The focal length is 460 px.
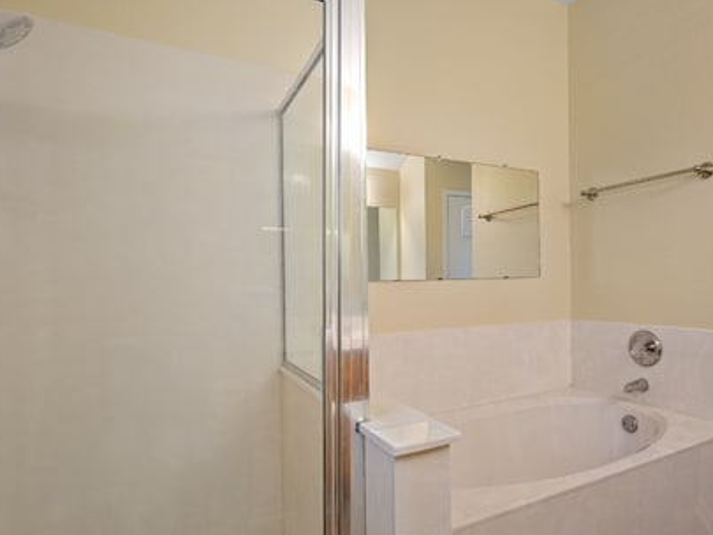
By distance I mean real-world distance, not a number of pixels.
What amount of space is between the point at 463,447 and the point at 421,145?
1343 millimetres

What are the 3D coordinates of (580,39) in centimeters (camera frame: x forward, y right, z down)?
(238, 121, -122)

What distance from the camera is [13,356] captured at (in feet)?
5.17

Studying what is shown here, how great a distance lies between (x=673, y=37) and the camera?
1904 mm

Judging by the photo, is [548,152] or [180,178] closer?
[180,178]

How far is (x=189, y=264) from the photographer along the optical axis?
1788mm

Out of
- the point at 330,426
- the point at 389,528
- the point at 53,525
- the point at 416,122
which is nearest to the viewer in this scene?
the point at 389,528

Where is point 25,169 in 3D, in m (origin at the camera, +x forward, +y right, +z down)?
(1.60, -0.99, -0.29)

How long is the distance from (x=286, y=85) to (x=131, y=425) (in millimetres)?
1297

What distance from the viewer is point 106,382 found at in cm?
168

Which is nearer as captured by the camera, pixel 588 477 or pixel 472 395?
pixel 588 477

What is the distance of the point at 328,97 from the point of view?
125cm

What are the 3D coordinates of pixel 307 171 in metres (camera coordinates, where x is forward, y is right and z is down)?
(1.49, -0.14, -0.30)

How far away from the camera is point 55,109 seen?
1.63m

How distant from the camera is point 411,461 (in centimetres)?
100

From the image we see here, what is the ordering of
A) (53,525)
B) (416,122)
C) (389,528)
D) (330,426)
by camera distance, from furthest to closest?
(416,122) > (53,525) > (330,426) > (389,528)

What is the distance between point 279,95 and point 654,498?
6.24 feet

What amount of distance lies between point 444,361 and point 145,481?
123 cm

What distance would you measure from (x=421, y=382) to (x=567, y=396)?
2.53 ft

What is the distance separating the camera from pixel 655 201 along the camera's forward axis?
1.95m

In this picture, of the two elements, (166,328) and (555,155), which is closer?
(166,328)

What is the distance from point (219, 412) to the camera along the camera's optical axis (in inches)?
70.0

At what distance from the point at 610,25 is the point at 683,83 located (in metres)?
0.56
